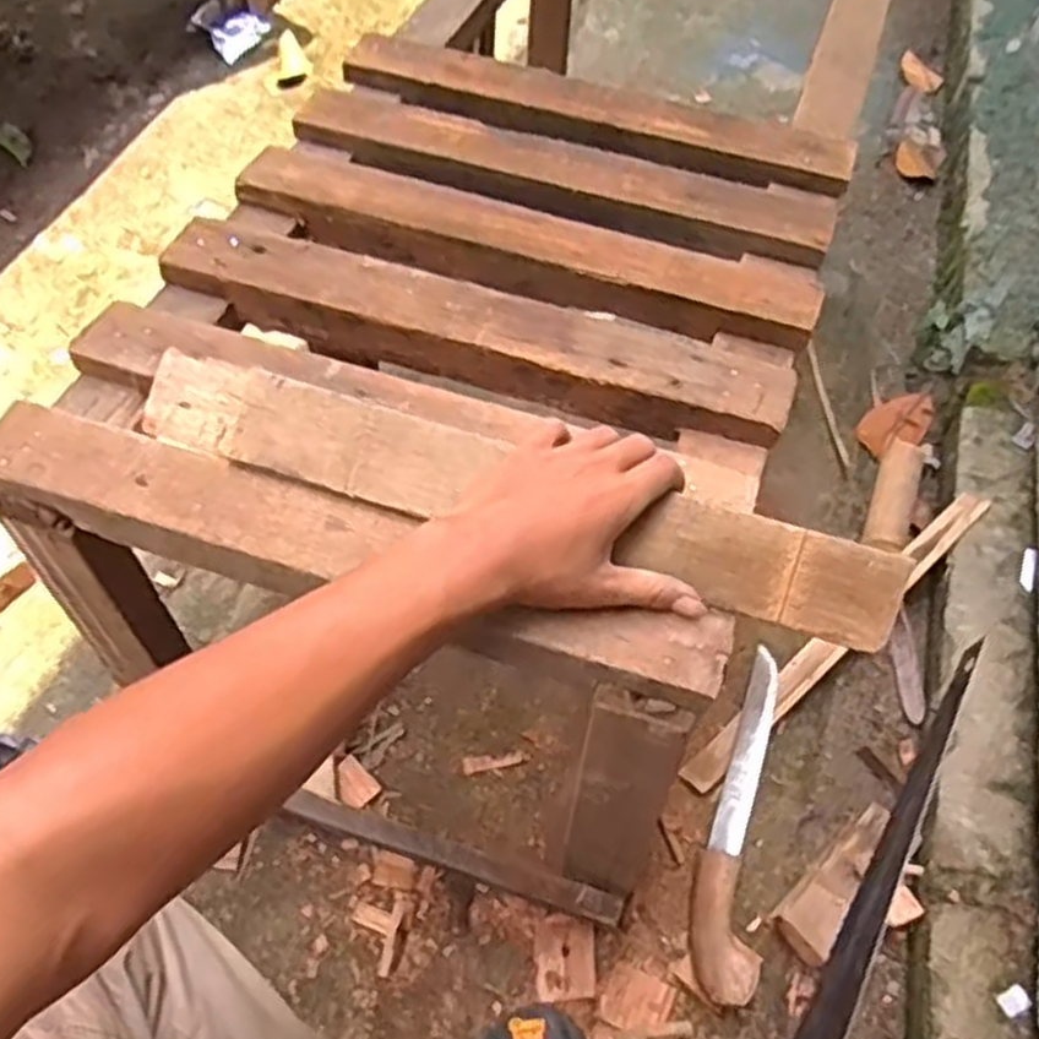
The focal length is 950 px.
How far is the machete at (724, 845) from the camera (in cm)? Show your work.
Edge pixels: (756, 650), (733, 1009)
Actual span ≈ 34.2 cm
Span in the image = sqrt((756 - 733)^2 + (1009 - 650)^2) = 360 px
Depth = focal length * actual span / span in the image = 950 * 34.2 / 360 = 90.3 cm
